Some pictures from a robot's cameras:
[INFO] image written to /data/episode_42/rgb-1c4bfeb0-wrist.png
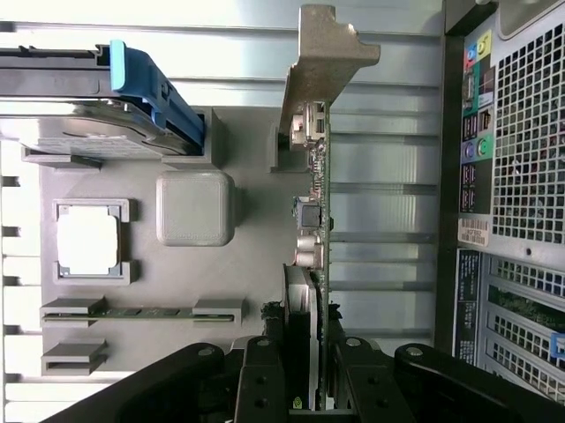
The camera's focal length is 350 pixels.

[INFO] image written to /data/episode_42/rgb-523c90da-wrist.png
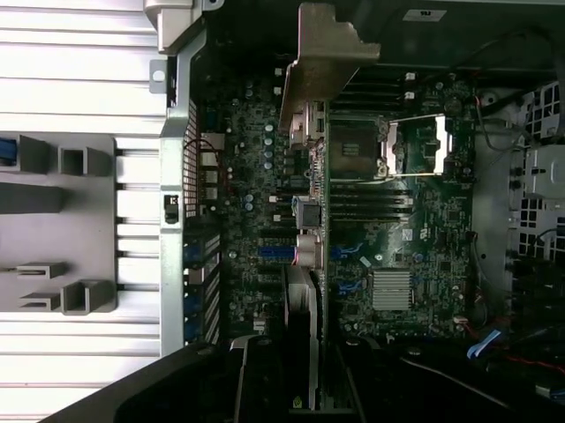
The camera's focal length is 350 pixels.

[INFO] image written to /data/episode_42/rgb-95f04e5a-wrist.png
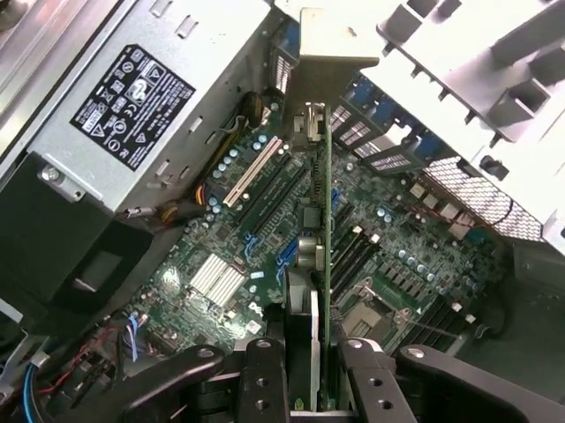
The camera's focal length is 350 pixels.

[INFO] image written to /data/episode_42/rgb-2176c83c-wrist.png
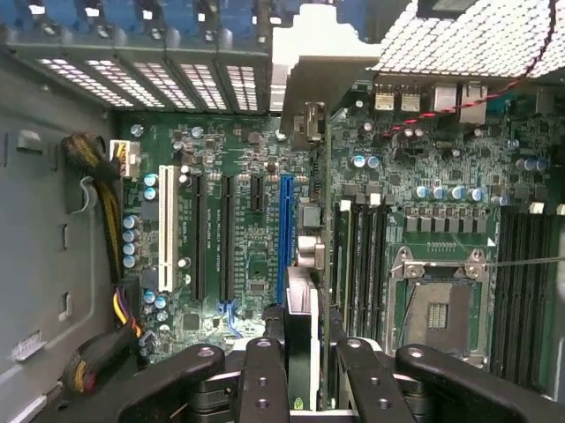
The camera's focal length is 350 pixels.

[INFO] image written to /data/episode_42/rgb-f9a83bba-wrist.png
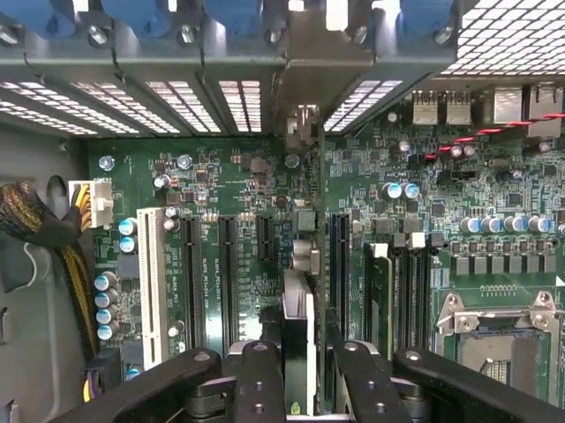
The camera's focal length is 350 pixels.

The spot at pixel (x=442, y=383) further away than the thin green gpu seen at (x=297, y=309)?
No.
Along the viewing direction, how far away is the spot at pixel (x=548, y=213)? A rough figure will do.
Relative to the camera, the spot at pixel (x=548, y=213) sits at a depth of 200 millimeters.
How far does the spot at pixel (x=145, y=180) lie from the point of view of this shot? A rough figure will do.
From the lens, the spot at pixel (x=145, y=180) is about 188 millimeters away.
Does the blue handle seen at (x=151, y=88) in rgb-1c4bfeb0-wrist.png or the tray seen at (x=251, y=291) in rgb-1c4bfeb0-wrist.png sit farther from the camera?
Of the pair the blue handle seen at (x=151, y=88) in rgb-1c4bfeb0-wrist.png and the tray seen at (x=251, y=291) in rgb-1c4bfeb0-wrist.png, the one farther out is the tray.
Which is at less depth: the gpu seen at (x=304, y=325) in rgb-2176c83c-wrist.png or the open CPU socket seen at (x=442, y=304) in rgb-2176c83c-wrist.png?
Between the gpu seen at (x=304, y=325) in rgb-2176c83c-wrist.png and the open CPU socket seen at (x=442, y=304) in rgb-2176c83c-wrist.png, the one closer to the camera is the gpu.
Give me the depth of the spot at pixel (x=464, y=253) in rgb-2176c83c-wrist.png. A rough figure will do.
The spot at pixel (x=464, y=253) in rgb-2176c83c-wrist.png has a depth from the camera of 256 millimeters.
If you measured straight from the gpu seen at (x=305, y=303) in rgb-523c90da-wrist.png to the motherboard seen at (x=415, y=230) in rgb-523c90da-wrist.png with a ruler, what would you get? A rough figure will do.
The distance separating the gpu seen at (x=305, y=303) in rgb-523c90da-wrist.png and the motherboard seen at (x=415, y=230) in rgb-523c90da-wrist.png is roughly 301 millimeters.
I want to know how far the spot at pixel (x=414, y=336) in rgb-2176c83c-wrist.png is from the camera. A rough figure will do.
The scene depth at the spot at pixel (x=414, y=336) in rgb-2176c83c-wrist.png is 256 millimeters.
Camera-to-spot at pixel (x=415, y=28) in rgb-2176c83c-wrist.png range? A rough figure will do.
The spot at pixel (x=415, y=28) in rgb-2176c83c-wrist.png lies at roughly 151 millimeters from the camera.
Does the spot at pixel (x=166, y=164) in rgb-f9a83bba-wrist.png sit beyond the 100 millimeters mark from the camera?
Yes.
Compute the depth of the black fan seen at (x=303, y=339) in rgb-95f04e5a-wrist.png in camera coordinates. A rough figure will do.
Along the camera's viewing axis, the black fan seen at (x=303, y=339) in rgb-95f04e5a-wrist.png is 118 millimeters out.
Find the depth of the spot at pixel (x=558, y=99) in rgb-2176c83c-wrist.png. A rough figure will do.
The camera sees the spot at pixel (x=558, y=99) in rgb-2176c83c-wrist.png at a depth of 232 millimeters.
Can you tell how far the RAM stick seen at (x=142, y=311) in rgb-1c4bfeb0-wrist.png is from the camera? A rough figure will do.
The distance from the camera to the RAM stick seen at (x=142, y=311) in rgb-1c4bfeb0-wrist.png is 262 millimeters.
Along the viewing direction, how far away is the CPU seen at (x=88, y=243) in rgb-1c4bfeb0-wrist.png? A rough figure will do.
Along the camera's viewing axis, the CPU seen at (x=88, y=243) in rgb-1c4bfeb0-wrist.png is 254 millimeters out.
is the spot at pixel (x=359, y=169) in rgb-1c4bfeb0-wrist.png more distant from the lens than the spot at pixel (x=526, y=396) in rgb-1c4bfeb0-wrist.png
Yes.
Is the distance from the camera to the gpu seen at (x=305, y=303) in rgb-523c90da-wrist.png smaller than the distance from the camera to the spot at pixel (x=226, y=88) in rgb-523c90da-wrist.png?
Yes.
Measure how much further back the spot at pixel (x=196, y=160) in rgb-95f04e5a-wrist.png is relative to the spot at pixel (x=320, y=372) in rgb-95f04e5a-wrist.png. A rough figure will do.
Seen from the camera, the spot at pixel (x=196, y=160) in rgb-95f04e5a-wrist.png lies further off than the spot at pixel (x=320, y=372) in rgb-95f04e5a-wrist.png by about 197 millimeters.
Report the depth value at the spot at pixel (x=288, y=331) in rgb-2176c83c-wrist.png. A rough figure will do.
The distance between the lens and the spot at pixel (x=288, y=331) in rgb-2176c83c-wrist.png is 119 millimeters.
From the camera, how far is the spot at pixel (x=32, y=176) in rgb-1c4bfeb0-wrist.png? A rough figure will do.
The spot at pixel (x=32, y=176) in rgb-1c4bfeb0-wrist.png lies at roughly 275 millimeters from the camera.
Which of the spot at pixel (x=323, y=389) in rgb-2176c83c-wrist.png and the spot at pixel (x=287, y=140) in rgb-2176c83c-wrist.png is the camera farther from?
Comparing the spot at pixel (x=323, y=389) in rgb-2176c83c-wrist.png with the spot at pixel (x=287, y=140) in rgb-2176c83c-wrist.png, the object at greater depth is the spot at pixel (x=287, y=140) in rgb-2176c83c-wrist.png.
